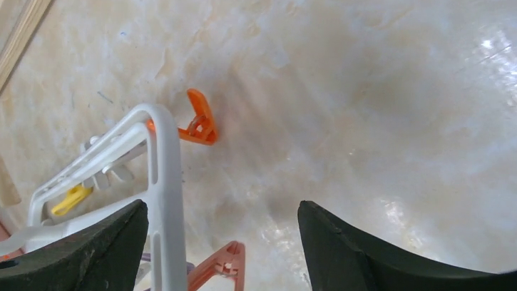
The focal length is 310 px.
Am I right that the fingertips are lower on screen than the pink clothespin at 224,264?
No.
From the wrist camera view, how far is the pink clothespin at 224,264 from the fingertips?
7 centimeters.
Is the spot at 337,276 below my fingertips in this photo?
Yes.
